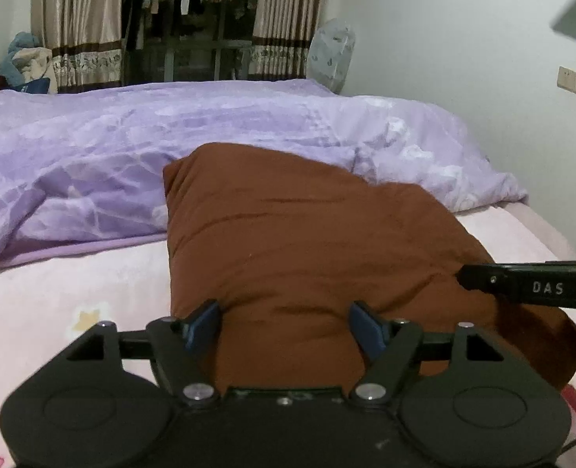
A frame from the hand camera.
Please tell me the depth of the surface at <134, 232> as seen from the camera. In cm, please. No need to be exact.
32 cm or so.
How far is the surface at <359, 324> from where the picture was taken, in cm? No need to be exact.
12 cm or so.
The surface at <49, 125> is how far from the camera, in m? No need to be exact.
It's 0.43 m away.
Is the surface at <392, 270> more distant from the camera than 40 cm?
Nope.
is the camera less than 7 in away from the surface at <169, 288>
Nope.
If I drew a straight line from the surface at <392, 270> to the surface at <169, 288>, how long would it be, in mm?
About 209 mm, straight-line.
